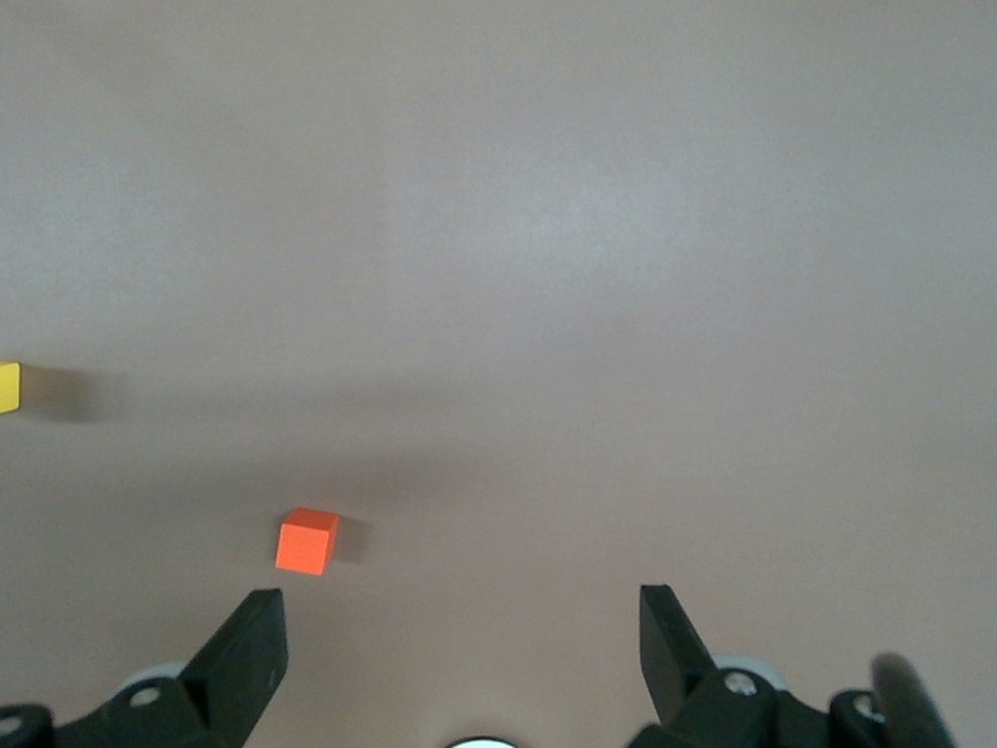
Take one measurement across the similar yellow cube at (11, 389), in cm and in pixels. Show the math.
Real size ~ 5.3 cm
Endpoints: (11, 362), (11, 412)
Apparent size = 412 - 362 = 50 px
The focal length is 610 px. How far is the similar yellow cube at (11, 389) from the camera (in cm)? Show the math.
Depth = focal length * real size / apparent size = 610 * 5.3 / 50 = 64.7 cm
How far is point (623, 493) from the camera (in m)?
0.679
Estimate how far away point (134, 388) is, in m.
0.641
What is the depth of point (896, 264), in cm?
65.3
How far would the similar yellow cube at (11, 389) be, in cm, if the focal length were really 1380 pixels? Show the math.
Depth = focal length * real size / apparent size = 1380 * 5.3 / 50 = 146.3 cm
